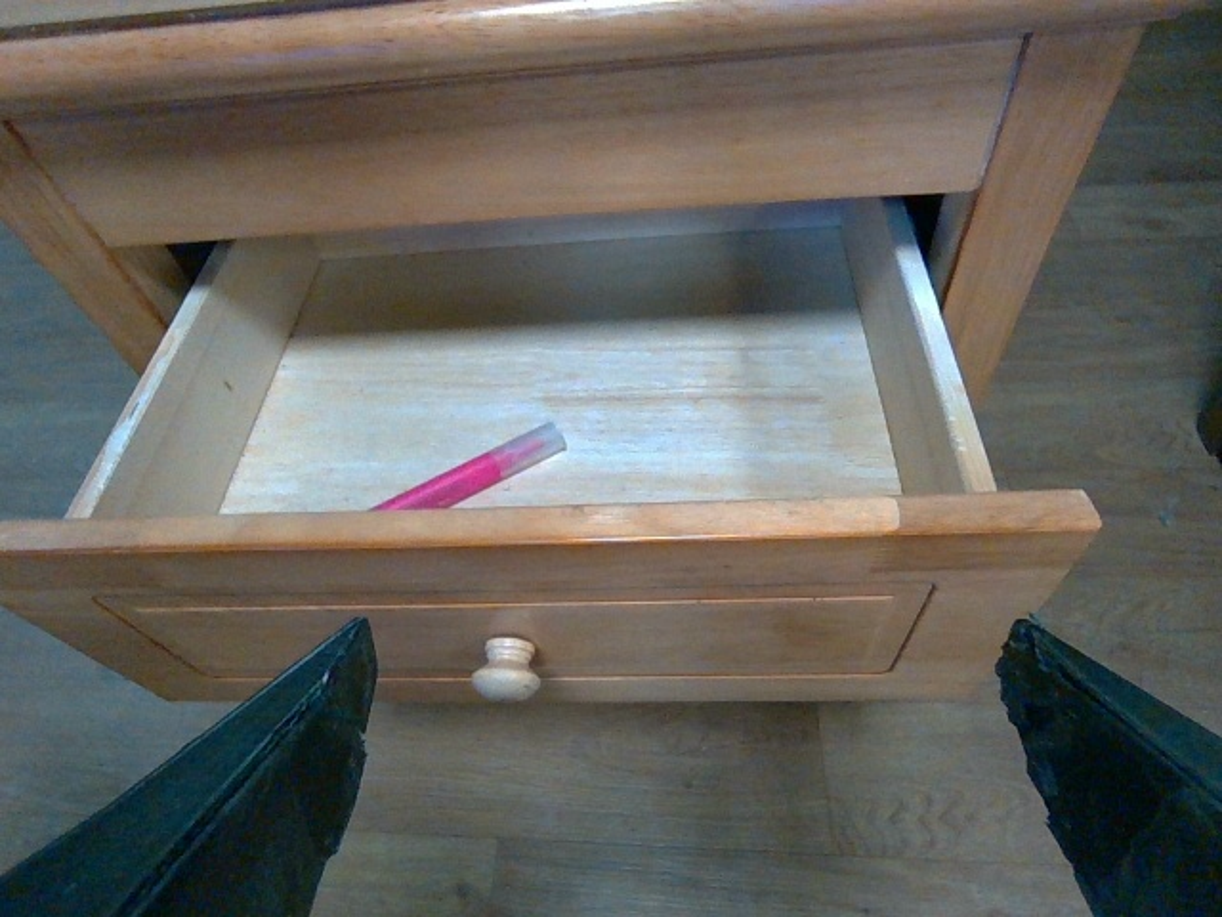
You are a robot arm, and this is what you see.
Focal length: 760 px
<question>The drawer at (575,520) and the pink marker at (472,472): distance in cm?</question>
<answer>15 cm</answer>
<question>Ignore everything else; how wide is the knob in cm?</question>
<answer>2 cm</answer>
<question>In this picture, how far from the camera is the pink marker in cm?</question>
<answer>36 cm</answer>
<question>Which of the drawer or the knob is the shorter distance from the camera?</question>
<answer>the drawer</answer>
